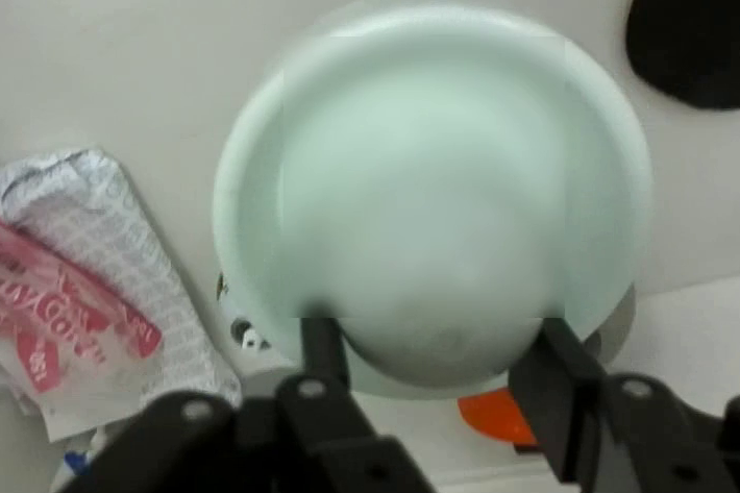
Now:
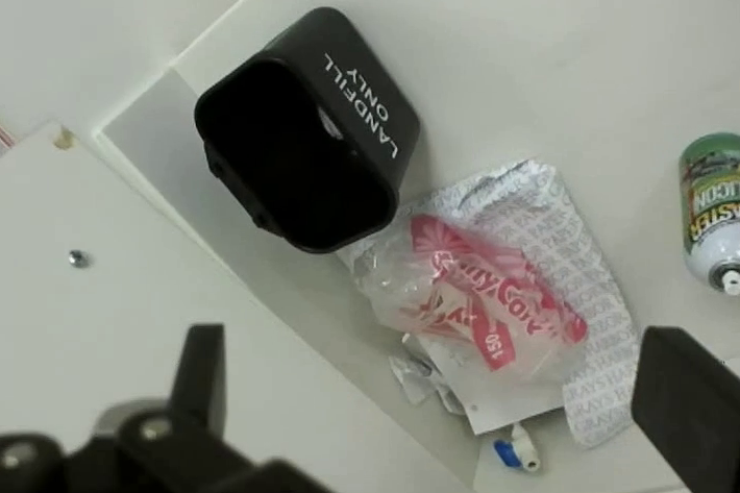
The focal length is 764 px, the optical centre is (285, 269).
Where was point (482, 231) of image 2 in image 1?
[33, 228]
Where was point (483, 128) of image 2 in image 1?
[29, 105]
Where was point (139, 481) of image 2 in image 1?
on the gripper
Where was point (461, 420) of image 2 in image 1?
[36, 424]
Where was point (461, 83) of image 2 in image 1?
out of view
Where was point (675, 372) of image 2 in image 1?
on the gripper
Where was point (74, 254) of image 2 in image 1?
out of view
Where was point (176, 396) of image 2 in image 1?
on the gripper
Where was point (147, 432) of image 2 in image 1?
on the gripper
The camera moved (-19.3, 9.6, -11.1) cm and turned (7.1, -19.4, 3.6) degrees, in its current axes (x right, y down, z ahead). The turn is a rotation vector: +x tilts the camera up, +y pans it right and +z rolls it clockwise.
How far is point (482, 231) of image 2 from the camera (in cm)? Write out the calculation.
In image 1: (33, 228)
Lens distortion: small
With the camera's turn undone = (33, 228) rotated by (-7.1, 19.4, -3.6) degrees = (301, 331)
Parallax in x = 301 - 482 = -181 px
Pixels from centre = 301 - 285 = 16 px
Depth = (focal length * move right - pixels from centre * move ahead) / parallax = (764 * (-19.3) - 16 * (-11.1)) / (-181) = (-14745.2 - (-177.6)) / (-181) = -14567.6 / (-181) = 80.5 cm
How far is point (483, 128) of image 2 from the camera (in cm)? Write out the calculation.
In image 1: (29, 105)
Lens distortion: small
With the camera's turn undone = (29, 105) rotated by (-7.1, 19.4, -3.6) degrees = (293, 216)
Parallax in x = 293 - 483 = -190 px
Pixels from centre = 293 - 285 = 8 px
Depth = (focal length * move right - pixels from centre * move ahead) / parallax = (764 * (-19.3) - 8 * (-11.1)) / (-190) = (-14745.2 - (-88.8)) / (-190) = -14656.4 / (-190) = 77.1 cm
